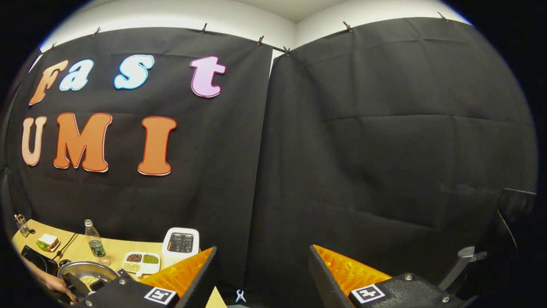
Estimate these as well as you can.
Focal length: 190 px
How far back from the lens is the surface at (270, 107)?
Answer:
95 centimeters
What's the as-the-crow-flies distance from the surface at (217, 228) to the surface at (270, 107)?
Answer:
73 centimeters
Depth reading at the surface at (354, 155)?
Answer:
53 centimeters
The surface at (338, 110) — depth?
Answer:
62 centimeters
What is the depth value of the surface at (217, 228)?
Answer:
81 centimeters
